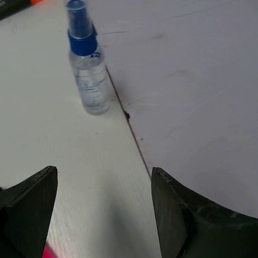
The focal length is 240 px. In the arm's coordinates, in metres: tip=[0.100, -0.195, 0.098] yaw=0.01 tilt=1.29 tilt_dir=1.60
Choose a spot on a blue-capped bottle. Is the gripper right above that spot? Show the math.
Blue-capped bottle: at (89, 65)
Where the gripper would land: (112, 201)
Gap right in the image ≈ -0.015 m
Gap up in the image ≈ 0.101 m
Image right, in the arm's axes = (cos(yaw), sin(yaw)) = (cos(0.01), sin(0.01)) = (1.000, 0.010)
Image up, in the arm's axes = (-sin(yaw), cos(yaw)) = (-0.010, 1.000)
Move = gap right * image right + gap up * image up = -0.015 * (1.000, 0.010) + 0.101 * (-0.010, 1.000) = (-0.016, 0.101) m
New position = tip + move = (0.100, -0.195) + (-0.016, 0.101) = (0.084, -0.094) m
Length of the move = sqrt((-0.016)^2 + 0.101^2) = 0.102 m
Lined up (within 0.02 m)? 0.102 >= 0.02, so no
